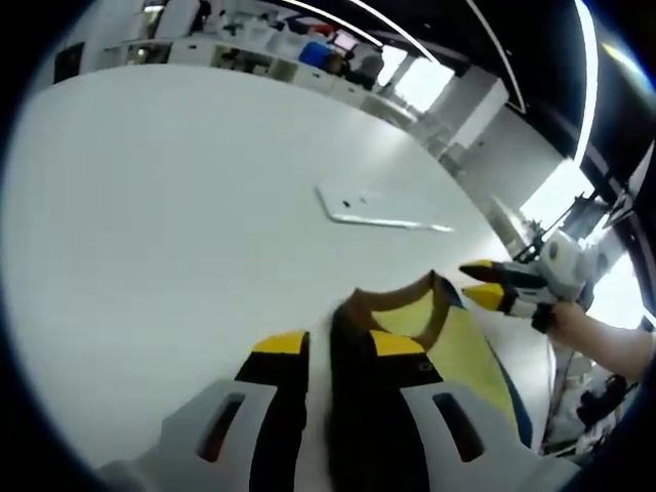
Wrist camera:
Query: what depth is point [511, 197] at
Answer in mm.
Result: 3371 mm.
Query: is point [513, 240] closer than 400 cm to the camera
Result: Yes.
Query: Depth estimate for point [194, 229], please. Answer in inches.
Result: 5.5 in.
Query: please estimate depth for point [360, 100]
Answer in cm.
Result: 191.8 cm.
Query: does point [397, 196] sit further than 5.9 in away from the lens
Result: Yes.
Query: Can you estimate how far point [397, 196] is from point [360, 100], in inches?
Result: 82.1 in.
